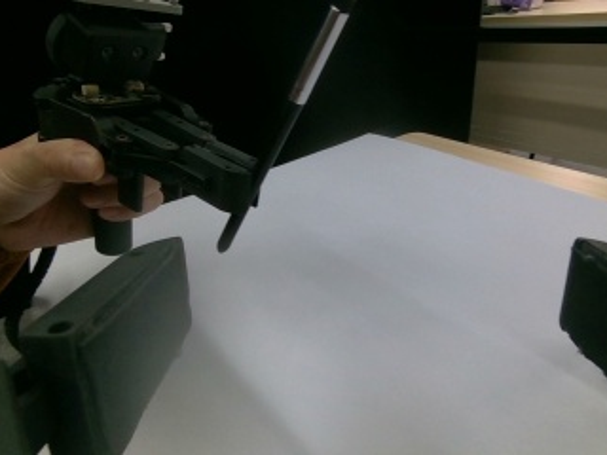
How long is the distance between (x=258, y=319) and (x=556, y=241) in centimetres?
26.2

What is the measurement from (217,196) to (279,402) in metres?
0.133

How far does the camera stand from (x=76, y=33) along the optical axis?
21.4 centimetres

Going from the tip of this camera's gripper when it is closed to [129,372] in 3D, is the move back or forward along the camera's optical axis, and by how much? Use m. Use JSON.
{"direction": "back", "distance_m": 0.043}

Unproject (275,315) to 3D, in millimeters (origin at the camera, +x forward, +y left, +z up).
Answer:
(321, 20, -68)

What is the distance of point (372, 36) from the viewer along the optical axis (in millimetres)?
1129

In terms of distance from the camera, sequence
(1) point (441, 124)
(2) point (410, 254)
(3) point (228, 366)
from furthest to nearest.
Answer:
(1) point (441, 124), (2) point (410, 254), (3) point (228, 366)

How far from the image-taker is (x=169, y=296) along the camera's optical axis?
0.082 m

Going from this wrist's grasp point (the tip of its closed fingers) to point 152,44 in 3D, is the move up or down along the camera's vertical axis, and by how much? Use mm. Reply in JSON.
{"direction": "up", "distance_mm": 109}

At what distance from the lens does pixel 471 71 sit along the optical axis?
1.312m

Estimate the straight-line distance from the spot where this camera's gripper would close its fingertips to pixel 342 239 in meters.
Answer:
0.290

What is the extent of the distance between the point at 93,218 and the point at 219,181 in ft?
0.409

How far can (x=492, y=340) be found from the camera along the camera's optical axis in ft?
0.859

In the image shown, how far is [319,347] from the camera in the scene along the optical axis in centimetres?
28.3

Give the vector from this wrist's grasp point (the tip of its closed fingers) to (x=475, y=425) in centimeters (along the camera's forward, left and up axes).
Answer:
(10.4, -7.4, -10.1)

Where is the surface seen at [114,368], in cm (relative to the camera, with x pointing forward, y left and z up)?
(6.4, 2.8, -2.1)

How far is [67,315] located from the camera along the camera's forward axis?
6.2cm

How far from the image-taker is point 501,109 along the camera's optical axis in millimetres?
1578

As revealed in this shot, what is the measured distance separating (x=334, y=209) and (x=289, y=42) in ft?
2.365

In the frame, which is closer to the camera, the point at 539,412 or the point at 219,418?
the point at 539,412

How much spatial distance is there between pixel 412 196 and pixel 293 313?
217 mm

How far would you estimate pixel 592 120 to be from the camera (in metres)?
1.313

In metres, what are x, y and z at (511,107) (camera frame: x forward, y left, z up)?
(1.539, -0.812, 0.471)

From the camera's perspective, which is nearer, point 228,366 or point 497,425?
point 497,425

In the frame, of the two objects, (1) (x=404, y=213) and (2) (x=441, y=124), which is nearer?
(1) (x=404, y=213)

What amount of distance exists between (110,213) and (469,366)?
24.1cm

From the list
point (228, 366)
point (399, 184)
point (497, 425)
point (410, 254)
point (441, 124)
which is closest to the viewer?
point (497, 425)
